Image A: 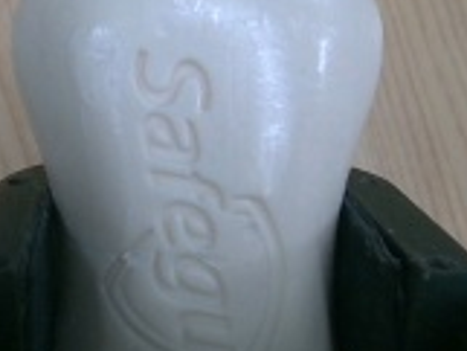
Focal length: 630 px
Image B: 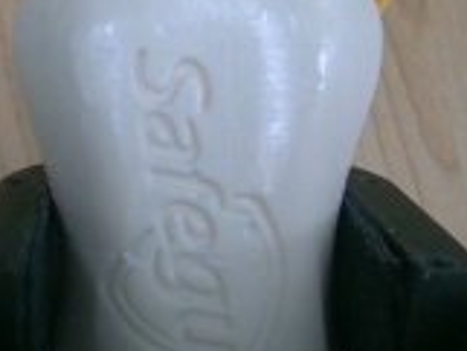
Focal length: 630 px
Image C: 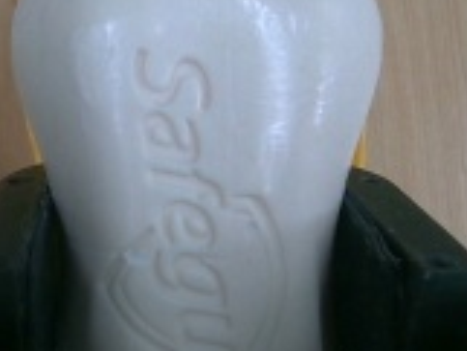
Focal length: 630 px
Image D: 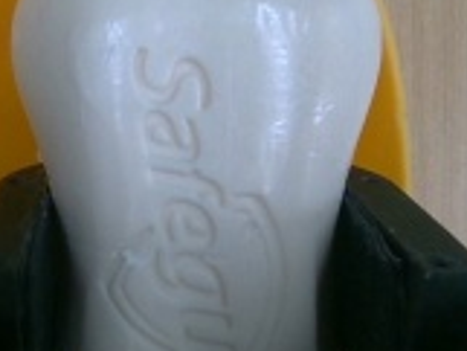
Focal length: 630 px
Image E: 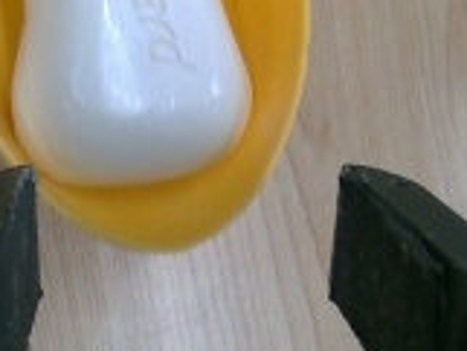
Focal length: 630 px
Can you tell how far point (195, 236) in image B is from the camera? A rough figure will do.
3 inches.

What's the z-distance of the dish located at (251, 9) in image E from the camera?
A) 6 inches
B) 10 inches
A

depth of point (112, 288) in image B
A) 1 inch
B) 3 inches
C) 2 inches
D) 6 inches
B

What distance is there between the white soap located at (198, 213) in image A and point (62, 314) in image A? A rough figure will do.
1 inch.

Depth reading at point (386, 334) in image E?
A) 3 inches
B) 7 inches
A

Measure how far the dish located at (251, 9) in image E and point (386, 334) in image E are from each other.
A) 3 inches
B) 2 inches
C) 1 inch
A

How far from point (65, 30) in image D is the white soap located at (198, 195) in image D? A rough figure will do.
1 inch.

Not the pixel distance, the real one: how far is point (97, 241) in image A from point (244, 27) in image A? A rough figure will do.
1 inch.

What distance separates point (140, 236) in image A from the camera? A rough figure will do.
3 inches.

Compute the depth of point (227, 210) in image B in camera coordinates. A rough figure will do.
3 inches.

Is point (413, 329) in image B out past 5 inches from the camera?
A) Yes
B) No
B

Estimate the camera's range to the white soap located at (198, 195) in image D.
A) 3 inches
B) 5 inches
A

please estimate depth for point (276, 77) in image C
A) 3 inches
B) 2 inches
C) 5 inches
A

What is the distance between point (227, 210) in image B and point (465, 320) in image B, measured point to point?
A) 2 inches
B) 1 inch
B

